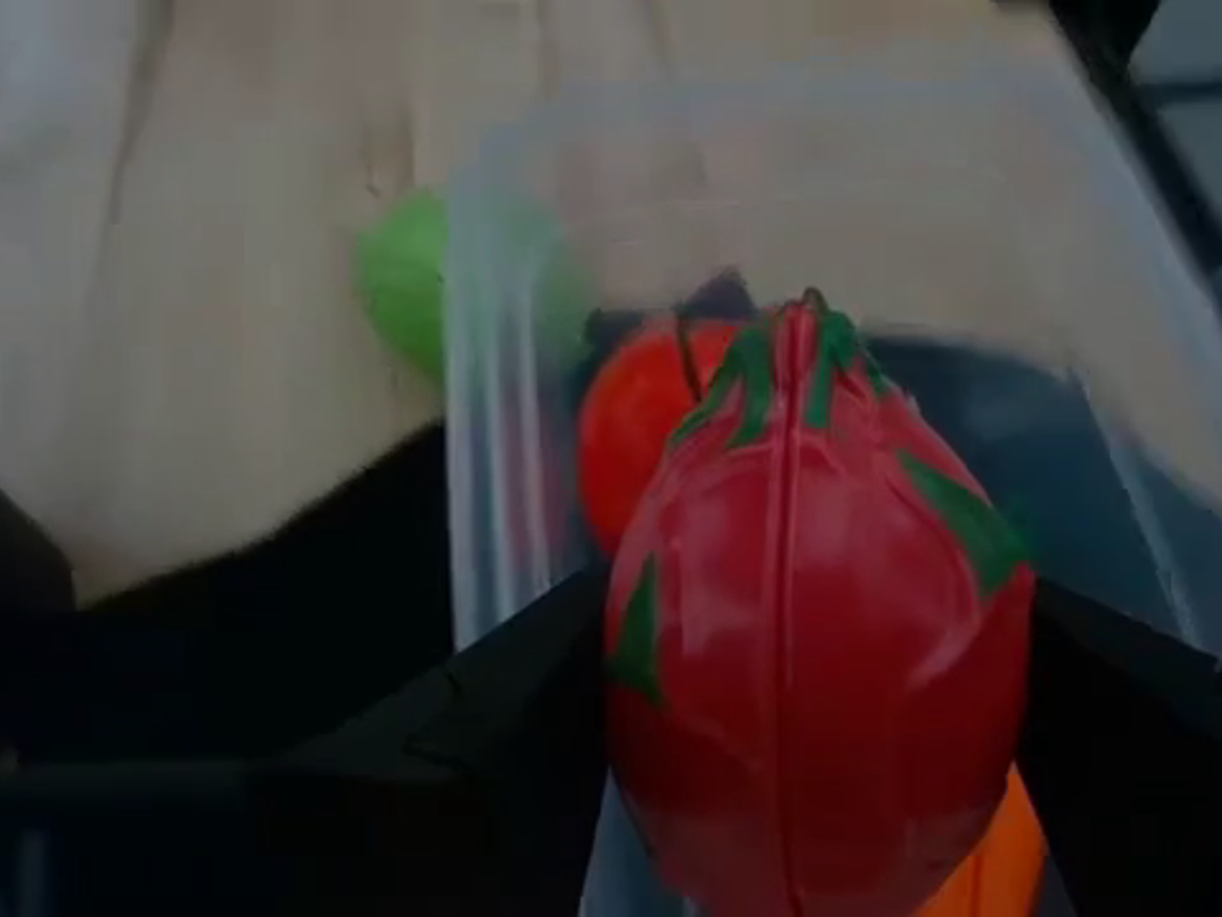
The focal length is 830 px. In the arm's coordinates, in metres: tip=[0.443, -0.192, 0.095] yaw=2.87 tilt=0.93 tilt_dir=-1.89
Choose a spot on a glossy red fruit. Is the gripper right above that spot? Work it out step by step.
Glossy red fruit: at (818, 612)
Going straight down, the gripper lands at: (805, 610)
Gap right in the picture ≈ -0.005 m
Gap up in the picture ≈ -0.016 m
Picture right, in the arm's axes = (cos(yaw), sin(yaw)) = (cos(2.87), sin(2.87)) = (-0.963, 0.268)
Picture up, in the arm's axes = (-sin(yaw), cos(yaw)) = (-0.268, -0.963)
Move = gap right × picture right + gap up × picture up = -0.005 × (-0.963, 0.268) + (-0.016) × (-0.268, -0.963) = (0.009, 0.014) m
New position = tip + move = (0.443, -0.192) + (0.009, 0.014) = (0.452, -0.178) m
Length of the move = √(0.009² + 0.014²) = 0.017 m
Lined up (within 0.02 m)? 0.017 < 0.02, so yes
